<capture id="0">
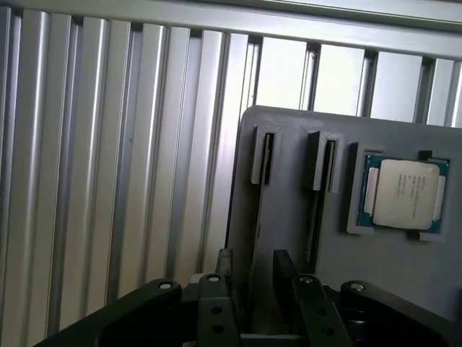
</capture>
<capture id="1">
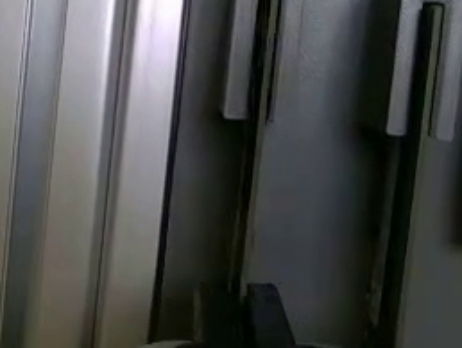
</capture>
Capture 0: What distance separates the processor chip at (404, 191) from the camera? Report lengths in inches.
The processor chip at (404, 191) appears at a camera distance of 7 inches.

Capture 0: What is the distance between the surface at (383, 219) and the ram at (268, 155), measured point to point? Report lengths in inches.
A straight line from the surface at (383, 219) to the ram at (268, 155) would be 3 inches long.

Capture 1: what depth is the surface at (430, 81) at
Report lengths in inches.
The camera depth at the surface at (430, 81) is 6 inches.

